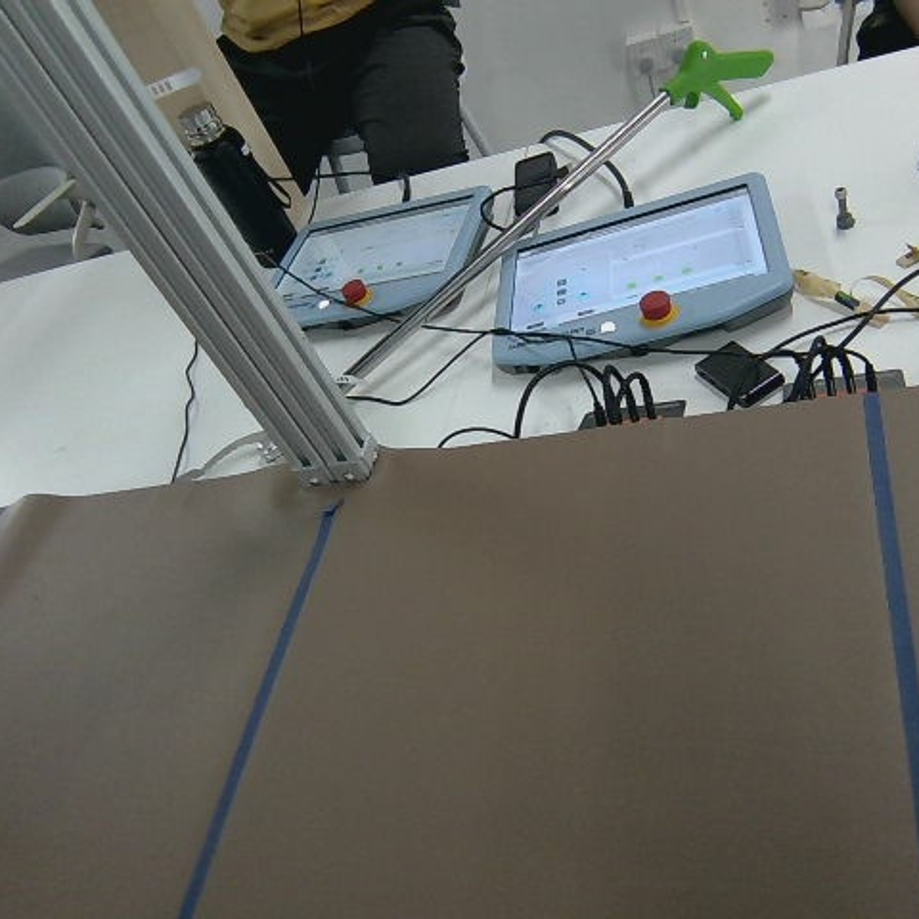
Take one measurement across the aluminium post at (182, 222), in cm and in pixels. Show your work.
Physical size ≈ 6.3 cm
Endpoints: (134, 254), (216, 201)
Apparent size = sqrt((216 - 134)^2 + (254 - 201)^2) = 98 px
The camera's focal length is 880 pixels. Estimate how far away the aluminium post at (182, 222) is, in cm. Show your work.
Depth = focal length * physical size / apparent size = 880 * 6.3 / 98 = 56.6 cm
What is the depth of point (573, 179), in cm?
99.9
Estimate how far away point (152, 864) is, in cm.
53.1
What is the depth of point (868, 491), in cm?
53.6
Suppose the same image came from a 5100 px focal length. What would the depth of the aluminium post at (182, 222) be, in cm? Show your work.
Depth = focal length * physical size / apparent size = 5100 * 6.3 / 98 = 327.9 cm
